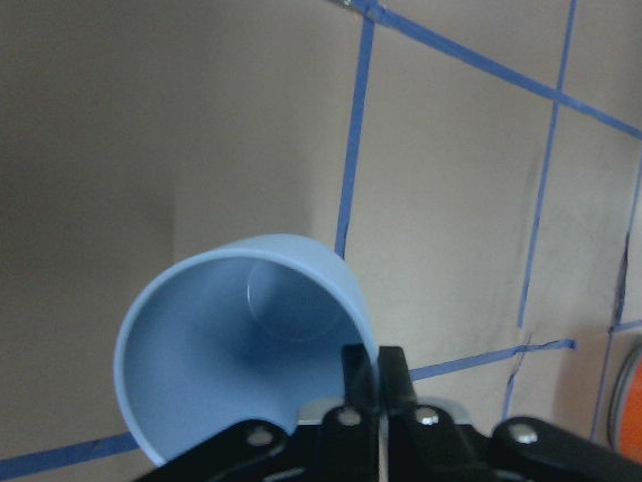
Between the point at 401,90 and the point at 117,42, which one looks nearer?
the point at 117,42

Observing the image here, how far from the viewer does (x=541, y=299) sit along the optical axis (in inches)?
18.91

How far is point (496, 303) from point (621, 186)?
234 millimetres

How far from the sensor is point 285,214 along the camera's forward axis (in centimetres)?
30.3

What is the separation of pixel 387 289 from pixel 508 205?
14.3 centimetres

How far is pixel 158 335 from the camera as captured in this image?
0.18m

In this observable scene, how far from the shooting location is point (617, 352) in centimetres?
60.2

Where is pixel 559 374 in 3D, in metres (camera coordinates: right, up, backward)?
(0.244, -0.137, -0.527)

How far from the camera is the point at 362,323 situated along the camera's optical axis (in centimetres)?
14.7

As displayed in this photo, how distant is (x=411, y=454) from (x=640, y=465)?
41 mm

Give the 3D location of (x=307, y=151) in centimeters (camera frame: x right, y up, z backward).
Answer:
(-0.8, 5.2, -30.6)

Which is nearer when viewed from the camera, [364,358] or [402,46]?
[364,358]

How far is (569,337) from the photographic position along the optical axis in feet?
1.74

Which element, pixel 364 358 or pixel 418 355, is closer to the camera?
pixel 364 358

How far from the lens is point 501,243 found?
41.8cm

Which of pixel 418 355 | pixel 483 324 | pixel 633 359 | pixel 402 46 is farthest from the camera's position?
pixel 633 359

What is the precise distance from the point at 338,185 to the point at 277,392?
0.473ft

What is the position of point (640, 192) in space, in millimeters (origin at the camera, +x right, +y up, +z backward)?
(367, 56, -592)

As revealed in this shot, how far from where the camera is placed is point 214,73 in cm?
26.3

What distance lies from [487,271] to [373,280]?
13.0cm

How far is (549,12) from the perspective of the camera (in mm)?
411

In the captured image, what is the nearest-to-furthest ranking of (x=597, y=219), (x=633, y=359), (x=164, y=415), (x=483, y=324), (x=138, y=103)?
(x=164, y=415), (x=138, y=103), (x=483, y=324), (x=597, y=219), (x=633, y=359)

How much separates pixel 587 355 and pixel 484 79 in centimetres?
35.3
